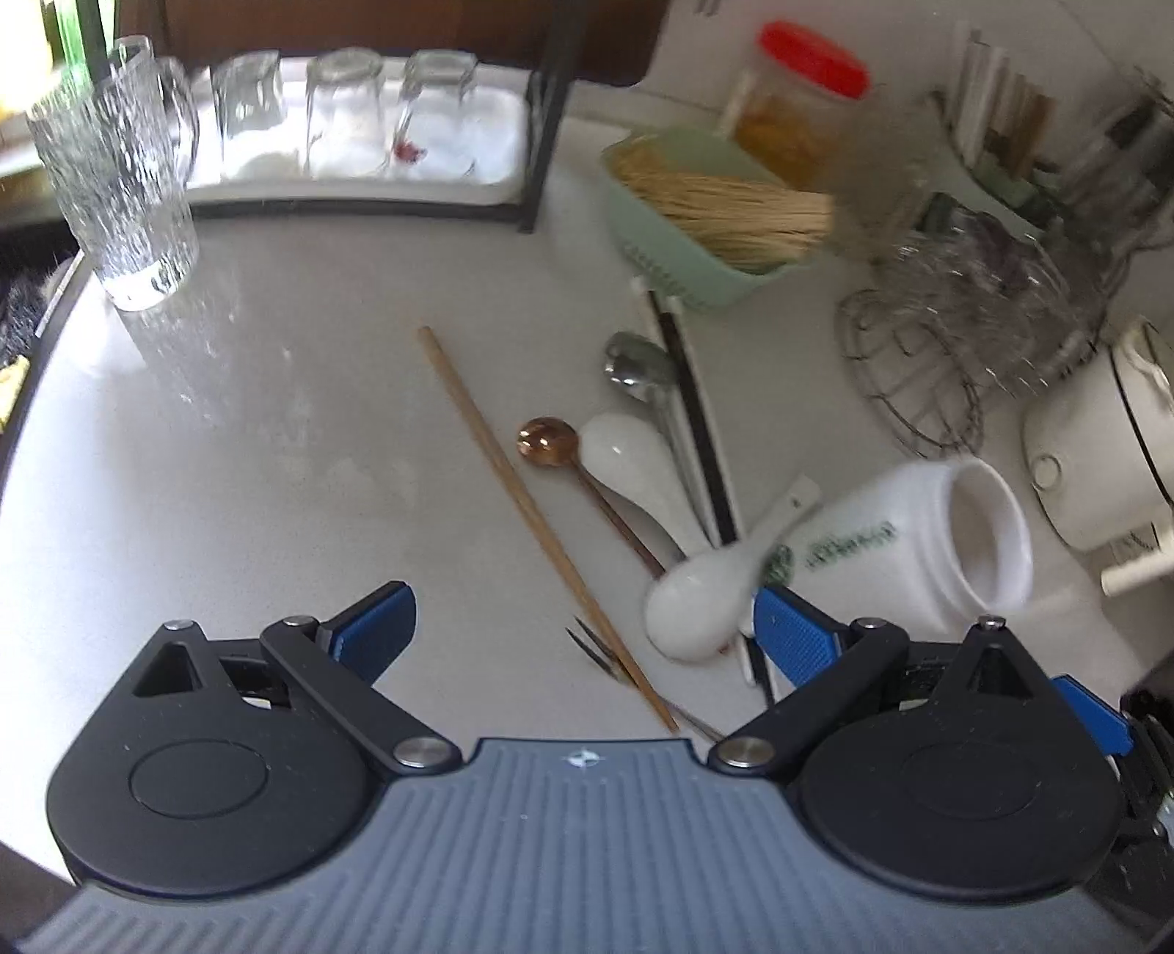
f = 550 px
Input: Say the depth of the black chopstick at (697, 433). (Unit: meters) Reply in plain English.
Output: The camera is separated from the black chopstick at (697, 433) by 0.321 m.
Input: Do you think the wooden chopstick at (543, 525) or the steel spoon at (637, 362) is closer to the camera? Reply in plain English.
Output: From the camera's viewpoint, the closer of the wooden chopstick at (543, 525) and the steel spoon at (637, 362) is the wooden chopstick.
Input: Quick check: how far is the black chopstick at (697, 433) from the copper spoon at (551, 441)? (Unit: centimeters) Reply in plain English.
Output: Taking depth into account, the black chopstick at (697, 433) and the copper spoon at (551, 441) are 8.8 cm apart.
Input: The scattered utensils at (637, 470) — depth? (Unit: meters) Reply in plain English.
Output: The scattered utensils at (637, 470) sits 0.293 m from the camera.
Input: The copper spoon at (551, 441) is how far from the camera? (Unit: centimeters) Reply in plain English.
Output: Measured from the camera, the copper spoon at (551, 441) is 29.7 cm away.
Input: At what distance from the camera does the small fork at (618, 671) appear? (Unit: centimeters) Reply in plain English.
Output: The camera sees the small fork at (618, 671) at a depth of 26.1 cm.
